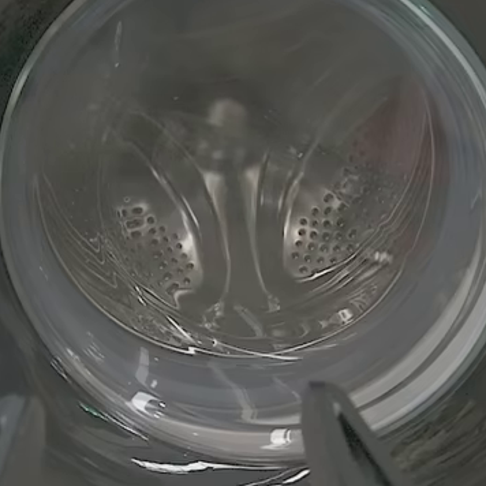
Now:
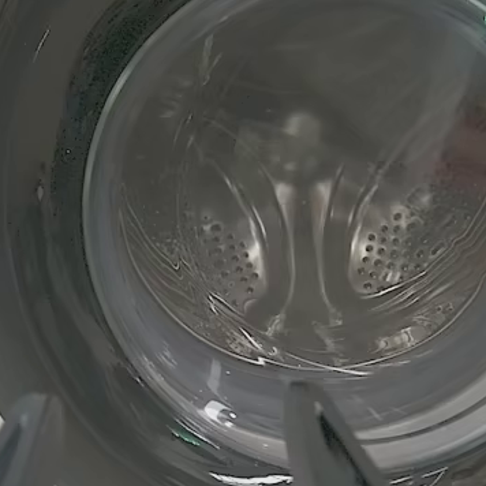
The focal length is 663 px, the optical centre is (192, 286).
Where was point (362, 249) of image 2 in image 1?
[295, 233]
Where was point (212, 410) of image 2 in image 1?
[140, 401]
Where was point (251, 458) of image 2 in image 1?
[180, 447]
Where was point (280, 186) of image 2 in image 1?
[208, 175]
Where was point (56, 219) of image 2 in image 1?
out of view
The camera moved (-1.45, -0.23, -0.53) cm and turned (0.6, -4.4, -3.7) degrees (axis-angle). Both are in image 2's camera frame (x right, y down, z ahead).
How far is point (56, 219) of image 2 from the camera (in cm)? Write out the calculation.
In image 1: out of view, so can't triangulate
Estimated depth ≈ 41.3 cm
